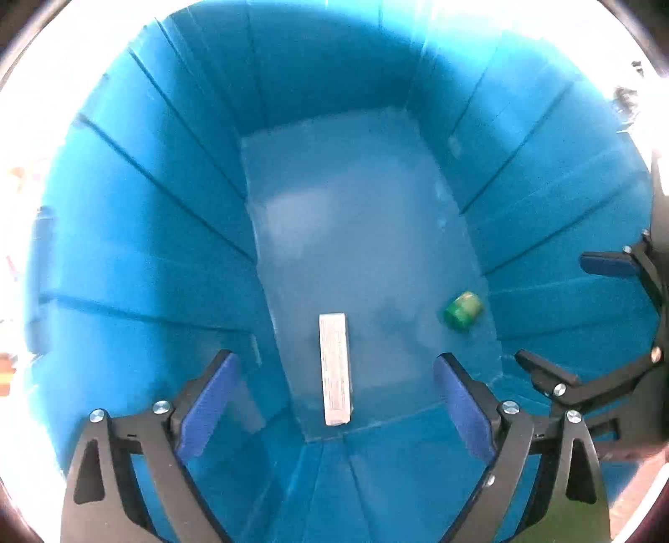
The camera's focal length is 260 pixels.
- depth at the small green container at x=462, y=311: 19.6 cm
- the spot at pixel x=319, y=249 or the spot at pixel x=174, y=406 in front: the spot at pixel x=174, y=406
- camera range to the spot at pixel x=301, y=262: 22.3 cm
